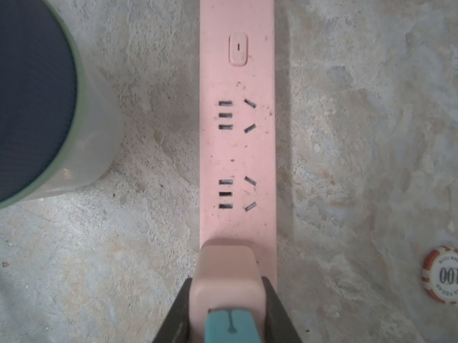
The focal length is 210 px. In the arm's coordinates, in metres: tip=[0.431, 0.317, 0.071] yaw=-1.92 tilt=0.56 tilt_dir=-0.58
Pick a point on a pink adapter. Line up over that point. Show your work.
Pink adapter: pixel (226, 270)
Going straight down, the gripper lands at: (225, 287)
Offset right in the image ≈ -0.002 m
Offset up in the image ≈ 0.013 m
Image right, in the arm's axes = (cos(yaw), sin(yaw)) = (cos(-1.92), sin(-1.92)) = (-0.342, -0.940)
Image up, in the arm's axes = (-sin(yaw), cos(yaw)) = (0.940, -0.342)
Move = offset right × image right + offset up × image up = -0.002 × (-0.342, -0.940) + 0.013 × (0.940, -0.342) = (0.013, -0.003) m
Goal = tip + move = (0.431, 0.317) + (0.013, -0.003) = (0.444, 0.314) m
Length of the move = √(0.013² + (-0.003)²) = 0.013 m
Lined up before the move (within 0.02 m)? 0.013 < 0.02, so yes
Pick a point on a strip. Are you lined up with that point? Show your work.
Strip: pixel (237, 151)
Going straight down, the gripper lands at: (225, 287)
Offset right in the image ≈ 0.009 m
Offset up in the image ≈ 0.062 m
Image right, in the arm's axes = (cos(yaw), sin(yaw)) = (cos(-1.92), sin(-1.92)) = (-0.342, -0.940)
Image up, in the arm's axes = (-sin(yaw), cos(yaw)) = (0.940, -0.342)
Move = offset right × image right + offset up × image up = 0.009 × (-0.342, -0.940) + 0.062 × (0.940, -0.342) = (0.055, -0.030) m
Goal = tip + move = (0.431, 0.317) + (0.055, -0.030) = (0.486, 0.287) m
Length of the move = √(0.055² + (-0.030)²) = 0.063 m
Lined up (within 0.02 m)? 0.063 ≥ 0.02, so no
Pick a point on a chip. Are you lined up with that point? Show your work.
Chip: pixel (446, 275)
Going straight down, the gripper lands at: (225, 287)
Offset right in the image ≈ 0.180 m
Offset up in the image ≈ -0.020 m, ignoring height (the point only appears above the landing spot because of the viewpoint)
Image right, in the arm's axes = (cos(yaw), sin(yaw)) = (cos(-1.92), sin(-1.92)) = (-0.342, -0.940)
Image up, in the arm's axes = (-sin(yaw), cos(yaw)) = (0.940, -0.342)
Move = offset right × image right + offset up × image up = 0.180 × (-0.342, -0.940) + (-0.020) × (0.940, -0.342) = (-0.080, -0.162) m
Goal = tip + move = (0.431, 0.317) + (-0.080, -0.162) = (0.351, 0.155) m
Length of the move = √((-0.080)² + (-0.162)²) = 0.181 m
Lined up (within 0.02 m)? 0.181 ≥ 0.02, so no
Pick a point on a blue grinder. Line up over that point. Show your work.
Blue grinder: pixel (1, 94)
Going straight down, the gripper lands at: (225, 287)
Offset right in the image ≈ -0.065 m
Offset up in the image ≈ 0.066 m
Image right, in the arm's axes = (cos(yaw), sin(yaw)) = (cos(-1.92), sin(-1.92)) = (-0.342, -0.940)
Image up, in the arm's axes = (-sin(yaw), cos(yaw)) = (0.940, -0.342)
Move = offset right × image right + offset up × image up = -0.065 × (-0.342, -0.940) + 0.066 × (0.940, -0.342) = (0.084, 0.039) m
Goal = tip + move = (0.431, 0.317) + (0.084, 0.039) = (0.515, 0.356) m
Length of the move = √(0.084² + 0.039²) = 0.093 m
Lined up before the move (within 0.02 m)? 0.093 ≥ 0.02, so no
